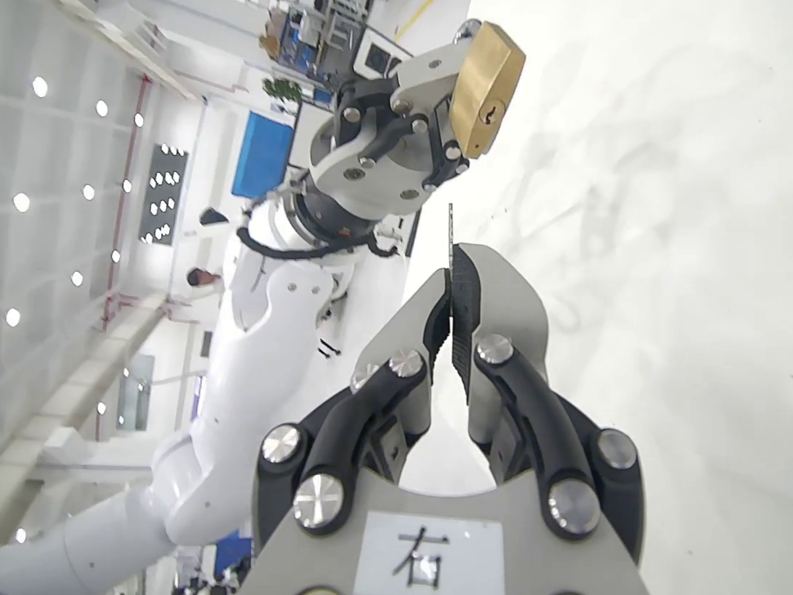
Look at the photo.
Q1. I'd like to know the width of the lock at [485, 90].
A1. approx. 29 millimetres

